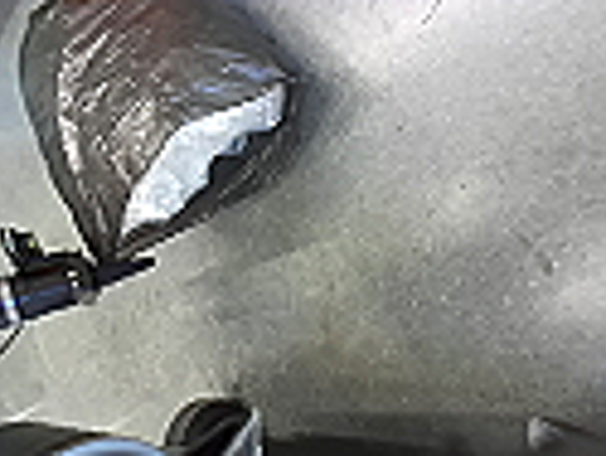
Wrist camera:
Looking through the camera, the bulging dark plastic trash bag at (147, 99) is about 44 centimetres away.
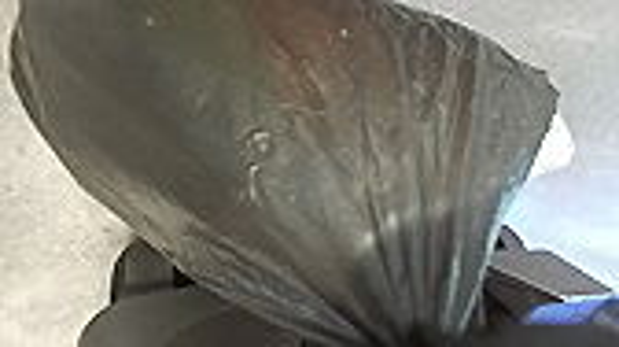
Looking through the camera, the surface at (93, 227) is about 44 centimetres away.
